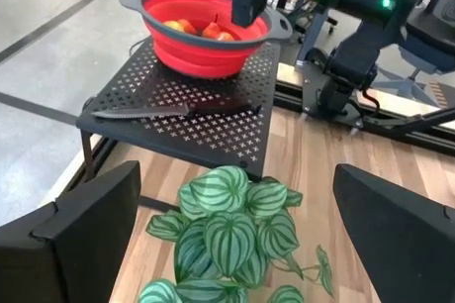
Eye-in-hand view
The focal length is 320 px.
Ignoring left-right and up-down, how far ahead of the fingers along the gripper's axis is the black perforated stand at <212, 141>? Round it. 25cm
Measured only along the gripper's pointing direction, how far away from the fingertips is the dark knife at <229, 106>? Round it. 30cm
Tell the distance of the fingers tips to the green leafy plant at <231, 230>. Round it. 20cm
am I lined up on the dark knife at <229, 106> to within 4cm
(Y/N) N
Where is the black perforated stand at <212, 141> left-right relative to the gripper fingers, and how far? Round it. 1cm left
